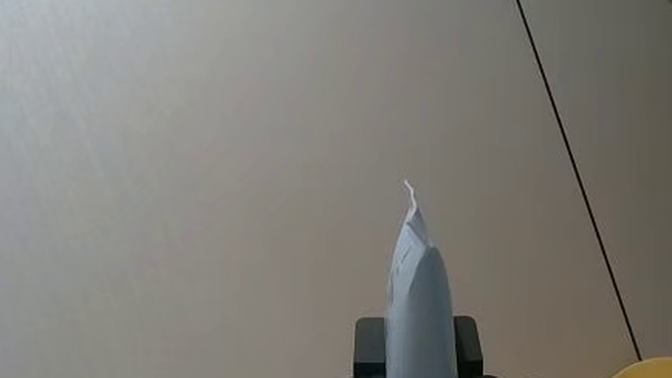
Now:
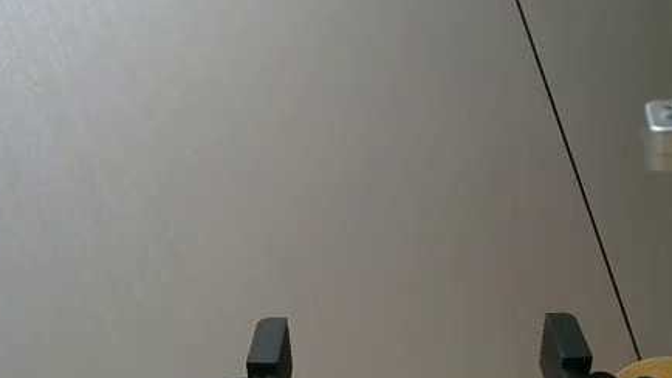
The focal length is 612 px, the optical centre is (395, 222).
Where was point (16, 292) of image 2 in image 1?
[16, 290]
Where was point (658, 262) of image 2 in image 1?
[659, 261]
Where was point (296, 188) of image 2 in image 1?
[296, 187]
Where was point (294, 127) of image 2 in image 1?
[294, 126]
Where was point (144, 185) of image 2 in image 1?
[144, 183]
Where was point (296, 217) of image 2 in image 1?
[296, 216]
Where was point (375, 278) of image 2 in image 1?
[375, 276]
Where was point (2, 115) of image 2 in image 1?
[2, 114]
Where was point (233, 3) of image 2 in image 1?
[233, 2]
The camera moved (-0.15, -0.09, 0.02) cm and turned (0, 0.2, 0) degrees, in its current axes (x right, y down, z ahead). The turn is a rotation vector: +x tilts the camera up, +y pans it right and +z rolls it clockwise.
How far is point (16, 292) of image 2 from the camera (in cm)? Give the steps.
In image 1: (16, 290)
Lens distortion: small
Corrected for the turn = (16, 290) rotated by (0, -0.2, 0) degrees = (13, 290)
Shift in x = 13 − 16 = -3 px, too small to triangulate
Estimated depth ≈ 33.8 cm
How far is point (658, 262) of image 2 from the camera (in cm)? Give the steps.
In image 1: (659, 261)
Lens distortion: small
Corrected for the turn = (659, 261) rotated by (0, -0.2, 0) degrees = (656, 261)
Shift in x = 656 − 658 = -2 px, too small to triangulate
Estimated depth ≈ 62.4 cm
